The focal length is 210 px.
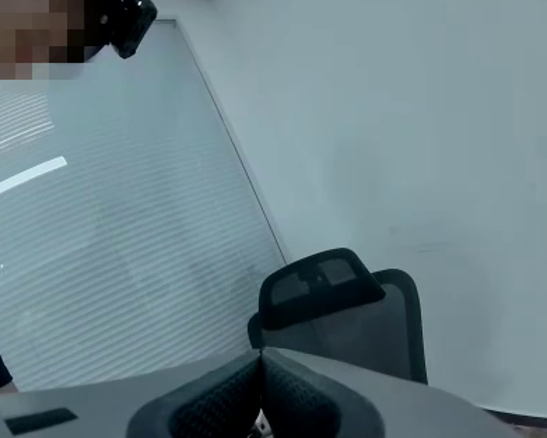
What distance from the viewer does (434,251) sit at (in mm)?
600

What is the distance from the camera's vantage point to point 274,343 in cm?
59.6

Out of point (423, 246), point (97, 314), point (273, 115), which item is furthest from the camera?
point (273, 115)

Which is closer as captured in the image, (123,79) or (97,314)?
(97,314)

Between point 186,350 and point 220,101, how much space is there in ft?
3.253

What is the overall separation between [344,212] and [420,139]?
36.6 cm

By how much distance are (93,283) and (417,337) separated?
90.8cm

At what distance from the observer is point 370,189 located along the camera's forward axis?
0.726m

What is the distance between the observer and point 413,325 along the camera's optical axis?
0.455 meters

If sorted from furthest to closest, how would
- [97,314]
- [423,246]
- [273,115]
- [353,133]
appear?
[273,115]
[353,133]
[423,246]
[97,314]

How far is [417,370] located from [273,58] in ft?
3.909

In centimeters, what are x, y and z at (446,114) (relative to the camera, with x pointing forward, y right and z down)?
(46.9, 47.3, -30.0)

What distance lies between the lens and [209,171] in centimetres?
76.3

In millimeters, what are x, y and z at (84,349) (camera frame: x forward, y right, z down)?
(407, -542, 357)

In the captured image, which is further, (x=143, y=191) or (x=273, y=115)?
(x=273, y=115)

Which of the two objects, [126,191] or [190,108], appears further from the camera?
[190,108]

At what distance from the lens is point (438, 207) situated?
0.562 meters

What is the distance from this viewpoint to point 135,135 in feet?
2.138

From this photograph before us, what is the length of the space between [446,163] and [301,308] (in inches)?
23.65

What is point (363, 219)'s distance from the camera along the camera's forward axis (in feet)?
2.508

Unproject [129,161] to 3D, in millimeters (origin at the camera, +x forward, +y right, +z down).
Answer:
(622, -478, -203)

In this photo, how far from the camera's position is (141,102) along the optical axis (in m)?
0.692

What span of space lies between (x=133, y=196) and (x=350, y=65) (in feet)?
2.739
